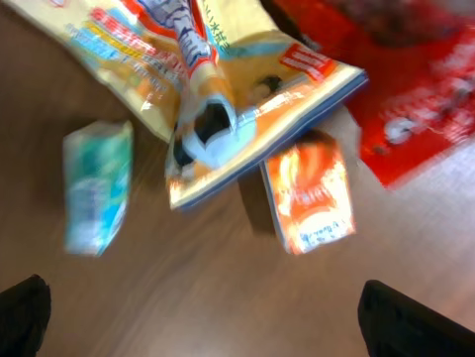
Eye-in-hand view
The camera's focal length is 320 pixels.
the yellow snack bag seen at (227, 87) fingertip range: 118 mm
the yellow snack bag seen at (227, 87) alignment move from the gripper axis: right: 13 mm and up: 43 mm
